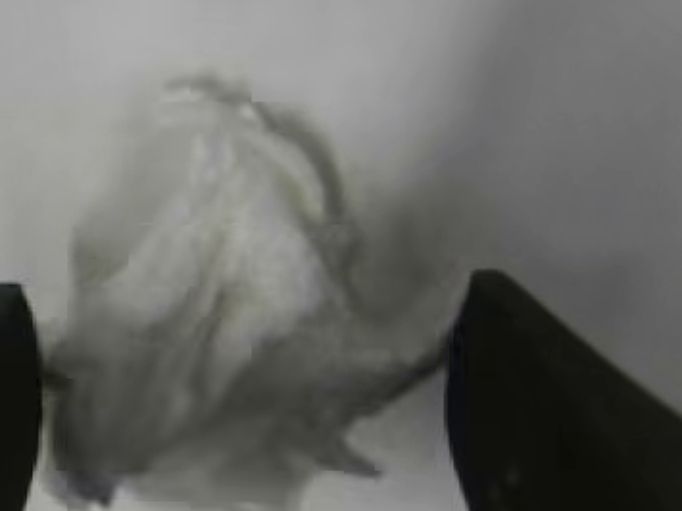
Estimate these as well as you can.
Estimate depth: point (266, 187). 0.123 m
i need the depth for point (437, 179) 0.131 m
Where in the image do you see the wad, and how far from the camera (in meters)? Write 'none' for anything that's not in the picture. (223, 312), 0.122 m
